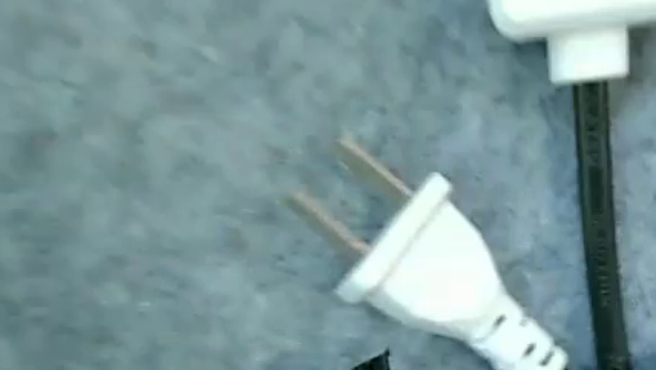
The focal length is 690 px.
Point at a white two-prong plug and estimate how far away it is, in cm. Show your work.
Location: (428, 274)
Endpoints: (407, 324), (462, 214)
Apparent size = sqrt((462 - 407)^2 + (324 - 214)^2) = 123 px
Physical size: about 2.1 cm
Distance from the camera = focal length * physical size / apparent size = 690 * 2.1 / 123 = 11.8 cm
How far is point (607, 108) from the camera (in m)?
0.117
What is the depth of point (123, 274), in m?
0.141
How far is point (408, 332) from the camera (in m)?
0.133
